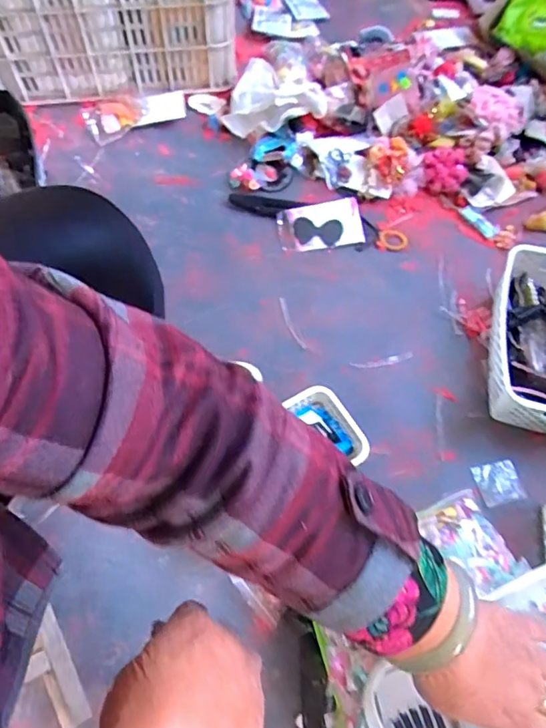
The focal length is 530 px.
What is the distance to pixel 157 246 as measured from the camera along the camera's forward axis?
94.3 centimetres

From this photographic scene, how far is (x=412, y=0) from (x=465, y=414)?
1.113 m

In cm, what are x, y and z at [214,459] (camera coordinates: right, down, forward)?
(-2.8, 4.6, 25.4)

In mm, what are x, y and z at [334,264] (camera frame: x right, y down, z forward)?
(109, -176, 928)

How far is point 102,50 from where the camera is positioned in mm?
993

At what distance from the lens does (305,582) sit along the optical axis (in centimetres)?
29.2

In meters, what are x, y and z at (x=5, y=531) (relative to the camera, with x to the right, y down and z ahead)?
(-0.209, 0.130, 0.409)

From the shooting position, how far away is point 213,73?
107.3 centimetres

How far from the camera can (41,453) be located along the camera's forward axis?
19.9 centimetres

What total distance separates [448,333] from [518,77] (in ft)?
2.070

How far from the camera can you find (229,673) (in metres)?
0.260

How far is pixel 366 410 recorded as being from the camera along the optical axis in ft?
2.730

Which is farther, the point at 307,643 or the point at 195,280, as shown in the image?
the point at 195,280

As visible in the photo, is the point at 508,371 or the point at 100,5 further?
the point at 100,5

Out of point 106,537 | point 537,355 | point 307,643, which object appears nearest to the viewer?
point 307,643

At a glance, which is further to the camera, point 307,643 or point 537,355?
point 537,355

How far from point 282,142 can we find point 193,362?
868 millimetres

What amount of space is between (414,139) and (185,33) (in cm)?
47.4

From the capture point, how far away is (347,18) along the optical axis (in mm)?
1233

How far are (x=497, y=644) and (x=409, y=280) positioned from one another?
2.190 ft

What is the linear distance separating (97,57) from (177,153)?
0.229 metres

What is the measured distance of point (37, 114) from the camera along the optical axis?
1066 millimetres

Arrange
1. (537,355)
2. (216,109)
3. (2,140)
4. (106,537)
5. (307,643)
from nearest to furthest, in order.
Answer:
(307,643)
(106,537)
(537,355)
(2,140)
(216,109)
